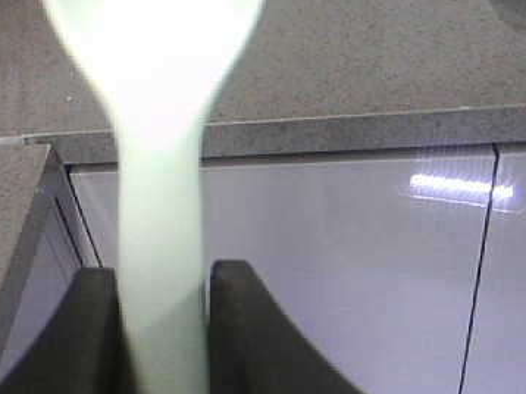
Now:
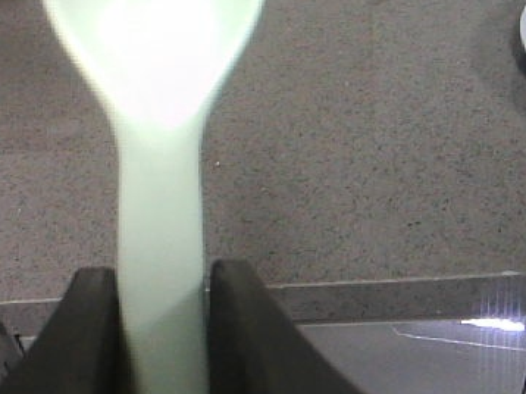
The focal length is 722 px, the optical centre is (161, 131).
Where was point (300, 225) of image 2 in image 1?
[301, 80]
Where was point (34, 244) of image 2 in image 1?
[84, 95]
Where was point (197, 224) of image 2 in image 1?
moved
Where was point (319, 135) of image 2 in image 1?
[322, 19]
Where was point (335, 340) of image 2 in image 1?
[326, 174]
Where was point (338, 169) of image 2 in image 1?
[336, 42]
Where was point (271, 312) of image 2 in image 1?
on the gripper
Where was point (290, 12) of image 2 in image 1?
out of view
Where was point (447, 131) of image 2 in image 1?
[428, 14]
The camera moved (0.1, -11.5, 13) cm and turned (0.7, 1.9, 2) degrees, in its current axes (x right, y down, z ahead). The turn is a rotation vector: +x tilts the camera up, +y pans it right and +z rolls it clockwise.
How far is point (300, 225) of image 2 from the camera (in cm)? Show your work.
Same point in image 1: (301, 80)
Lens distortion: small
With the camera's turn undone = (301, 80) rotated by (-0.7, -1.9, -2) degrees = (275, 85)
Shift in y = 85 − 225 = -140 px
Pixels from centre = 85 − 131 = -46 px
Depth = (focal length × move down − pixels from centre × move ahead) ÷ shift = (722 × (-11.5) − (-46) × 13) ÷ (-140) = (-8303 − (-598)) ÷ (-140) = -7705 ÷ (-140) = 55.0 cm
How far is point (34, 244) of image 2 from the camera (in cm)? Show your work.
Same point in image 1: (84, 95)
Lens distortion: small
With the camera's turn undone = (84, 95) rotated by (-0.7, -1.9, -2) degrees = (59, 107)
Shift in y = 107 − 244 = -137 px
Pixels from centre = 107 − 131 = -24 px
Depth = (focal length × move down − pixels from centre × move ahead) ÷ shift = (722 × (-11.5) − (-24) × 13) ÷ (-137) = (-8303 − (-312)) ÷ (-137) = -7991 ÷ (-137) = 58.3 cm
